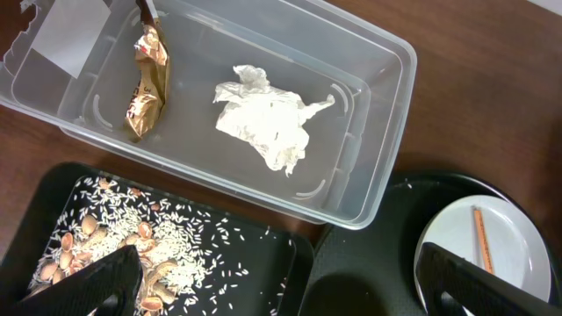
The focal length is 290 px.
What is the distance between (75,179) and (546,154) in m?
0.624

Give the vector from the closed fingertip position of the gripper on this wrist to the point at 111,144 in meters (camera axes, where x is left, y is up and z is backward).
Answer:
(0.133, 0.045, -0.126)

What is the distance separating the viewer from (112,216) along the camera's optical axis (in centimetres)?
30.2

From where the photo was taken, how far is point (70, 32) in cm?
26.1

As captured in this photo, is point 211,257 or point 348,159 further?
point 348,159

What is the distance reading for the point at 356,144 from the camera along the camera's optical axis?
35.0cm

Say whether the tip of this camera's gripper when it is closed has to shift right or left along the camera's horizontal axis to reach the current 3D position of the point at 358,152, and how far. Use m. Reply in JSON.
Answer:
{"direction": "right", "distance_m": 0.092}

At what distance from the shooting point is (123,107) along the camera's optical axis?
0.317 m

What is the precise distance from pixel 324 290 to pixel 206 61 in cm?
30.5

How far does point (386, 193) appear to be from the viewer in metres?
0.362

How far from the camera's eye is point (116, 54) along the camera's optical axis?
1.062 ft

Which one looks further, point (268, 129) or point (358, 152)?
point (358, 152)

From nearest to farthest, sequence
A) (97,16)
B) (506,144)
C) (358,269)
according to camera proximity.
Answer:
(97,16)
(358,269)
(506,144)

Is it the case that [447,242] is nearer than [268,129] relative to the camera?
No

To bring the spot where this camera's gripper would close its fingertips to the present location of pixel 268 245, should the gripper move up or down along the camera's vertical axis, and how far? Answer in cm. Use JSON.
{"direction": "down", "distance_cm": 6.6}

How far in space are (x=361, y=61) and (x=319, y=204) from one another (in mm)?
172

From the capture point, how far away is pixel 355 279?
341 millimetres

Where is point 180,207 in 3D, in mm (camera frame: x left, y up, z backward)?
(112, -54, -316)

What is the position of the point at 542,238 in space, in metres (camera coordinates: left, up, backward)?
(-0.338, -0.103, -0.366)

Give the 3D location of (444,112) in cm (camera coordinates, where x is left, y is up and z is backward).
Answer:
(-22.8, 6.5, -39.7)

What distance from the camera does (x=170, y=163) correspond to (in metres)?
0.223

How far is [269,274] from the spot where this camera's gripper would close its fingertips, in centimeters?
24.9

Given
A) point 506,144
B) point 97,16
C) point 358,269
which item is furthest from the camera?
point 506,144

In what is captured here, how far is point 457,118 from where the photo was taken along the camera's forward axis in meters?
0.399

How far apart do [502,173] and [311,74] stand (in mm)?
307

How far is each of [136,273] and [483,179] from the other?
445 mm

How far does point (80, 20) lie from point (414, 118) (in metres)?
0.398
